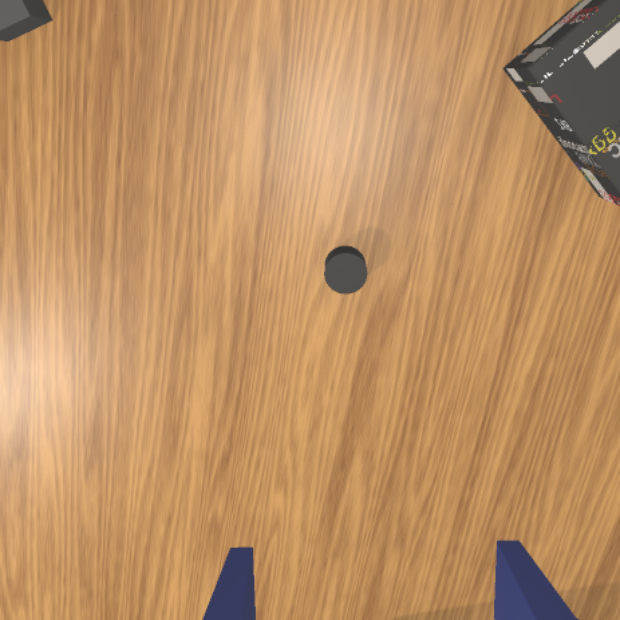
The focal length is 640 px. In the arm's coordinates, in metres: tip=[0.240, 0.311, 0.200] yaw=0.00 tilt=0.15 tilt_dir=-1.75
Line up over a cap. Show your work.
Cap: pixel (344, 269)
Where the gripper would land: (345, 257)
Error right in the picture ≈ 0.000 m
Error up in the picture ≈ -0.006 m
Picture right, in the arm's axes = (cos(yaw), sin(yaw)) = (cos(0.00), sin(0.00)) = (1.000, 0.000)
Picture up, in the arm's axes = (-sin(yaw), cos(yaw)) = (0.000, 1.000)
Move = error right × picture right + error up × picture up = 0.000 × (1.000, 0.000) + (-0.006) × (0.000, 1.000) = (0.000, -0.006) m
Goal = tip + move = (0.240, 0.311) + (0.000, -0.006) = (0.240, 0.305) m
Length of the move = √(0.000² + (-0.006)²) = 0.006 m
Lined up before moving (within 0.02 m)? 0.006 < 0.02, so yes
